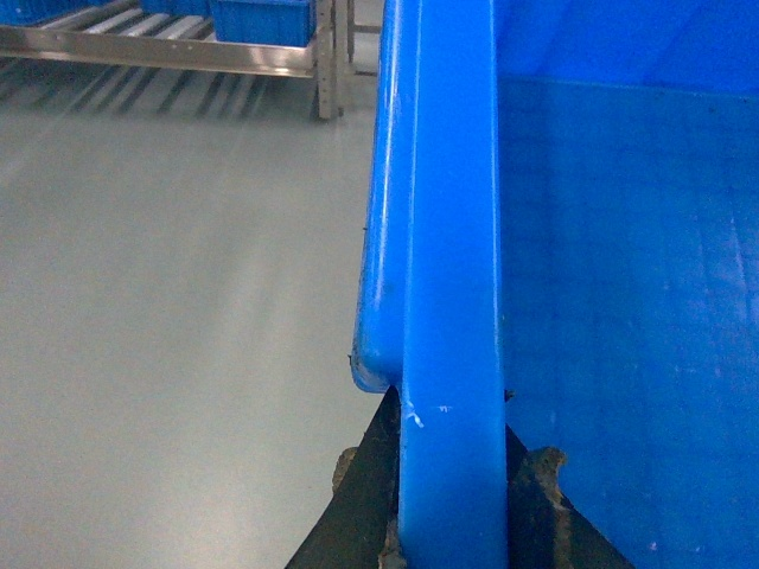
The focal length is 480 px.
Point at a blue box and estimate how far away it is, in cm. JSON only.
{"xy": [275, 23], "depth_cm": 160.5}
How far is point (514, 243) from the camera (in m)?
0.256
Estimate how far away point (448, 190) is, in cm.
7.8
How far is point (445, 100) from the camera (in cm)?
8.2
